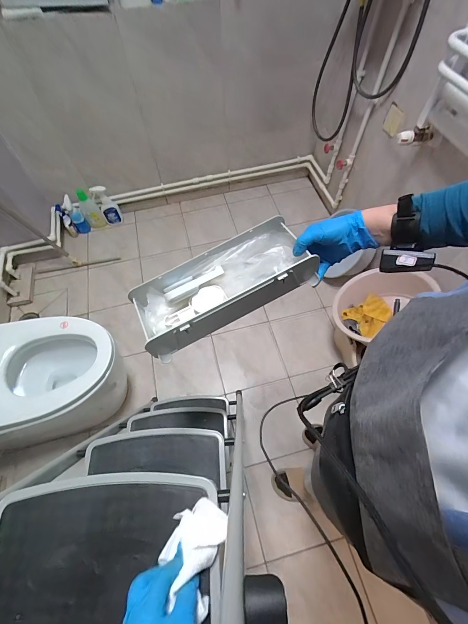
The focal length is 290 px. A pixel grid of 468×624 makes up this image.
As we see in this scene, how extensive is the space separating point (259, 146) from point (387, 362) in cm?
154.7

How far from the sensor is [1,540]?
372mm

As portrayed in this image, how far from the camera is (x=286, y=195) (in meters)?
1.78

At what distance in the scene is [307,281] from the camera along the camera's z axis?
20.31 inches

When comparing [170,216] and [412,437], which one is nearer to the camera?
[412,437]

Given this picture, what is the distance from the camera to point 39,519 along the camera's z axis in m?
0.38

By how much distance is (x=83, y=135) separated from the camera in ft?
4.31

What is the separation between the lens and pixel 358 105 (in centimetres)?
114.4

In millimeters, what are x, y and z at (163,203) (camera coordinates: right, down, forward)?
(-416, -643, 1712)

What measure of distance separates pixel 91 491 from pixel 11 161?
1.53m

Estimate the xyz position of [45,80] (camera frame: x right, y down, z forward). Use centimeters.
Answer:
(-74.1, -90.8, 113.2)

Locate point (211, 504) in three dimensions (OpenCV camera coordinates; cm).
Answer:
(-2.9, 25.4, 38.0)

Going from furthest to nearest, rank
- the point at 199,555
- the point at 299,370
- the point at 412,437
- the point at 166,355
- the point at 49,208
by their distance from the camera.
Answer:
the point at 49,208, the point at 299,370, the point at 166,355, the point at 199,555, the point at 412,437

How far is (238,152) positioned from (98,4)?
0.77 meters

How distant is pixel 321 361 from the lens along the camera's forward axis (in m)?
1.37

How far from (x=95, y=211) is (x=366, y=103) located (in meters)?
1.40

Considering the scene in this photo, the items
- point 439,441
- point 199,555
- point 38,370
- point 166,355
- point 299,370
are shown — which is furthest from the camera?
point 299,370

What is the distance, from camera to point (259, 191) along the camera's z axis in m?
1.75

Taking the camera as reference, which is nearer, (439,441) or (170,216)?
(439,441)

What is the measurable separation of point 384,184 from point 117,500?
1535 millimetres

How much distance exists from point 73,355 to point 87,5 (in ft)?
4.00

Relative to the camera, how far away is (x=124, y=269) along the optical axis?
4.986 feet

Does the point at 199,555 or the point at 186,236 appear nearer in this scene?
the point at 199,555
